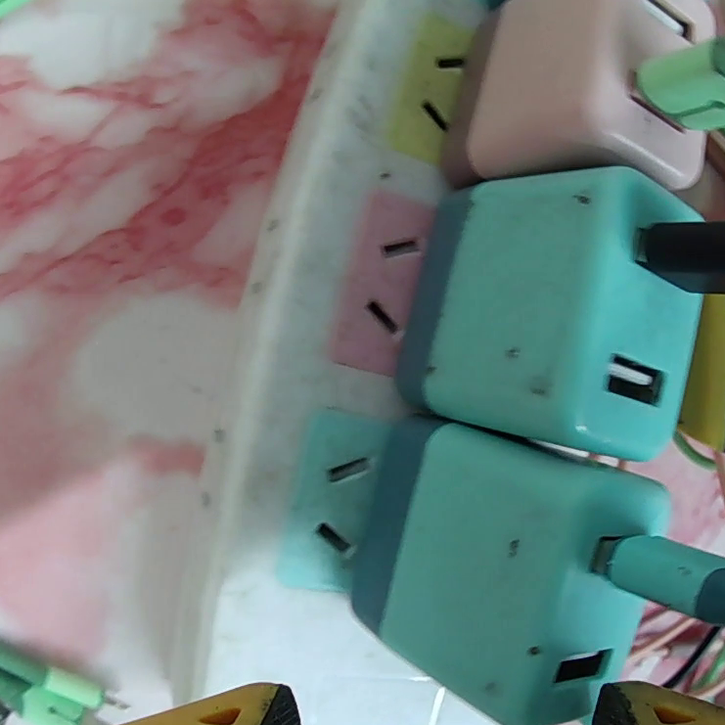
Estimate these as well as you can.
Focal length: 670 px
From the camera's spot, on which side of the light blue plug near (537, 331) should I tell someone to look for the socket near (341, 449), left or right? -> Left
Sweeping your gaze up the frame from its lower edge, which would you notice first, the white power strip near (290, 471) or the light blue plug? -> The white power strip
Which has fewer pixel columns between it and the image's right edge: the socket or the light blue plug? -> The light blue plug
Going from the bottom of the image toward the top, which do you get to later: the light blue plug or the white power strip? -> The light blue plug
